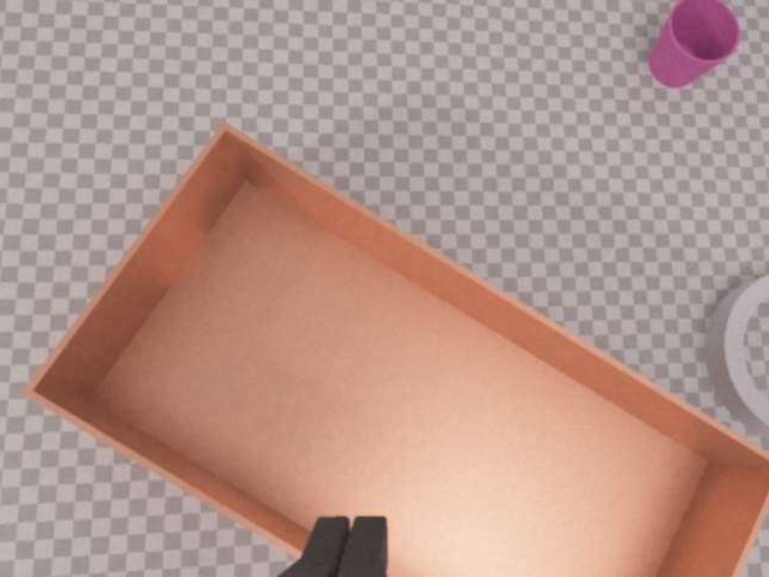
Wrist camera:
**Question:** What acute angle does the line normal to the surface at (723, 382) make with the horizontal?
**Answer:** 0°.

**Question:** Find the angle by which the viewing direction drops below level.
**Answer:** 78°.

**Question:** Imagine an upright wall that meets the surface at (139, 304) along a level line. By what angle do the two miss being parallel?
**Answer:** 0°.

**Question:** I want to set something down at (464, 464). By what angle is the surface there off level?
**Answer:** 0°.

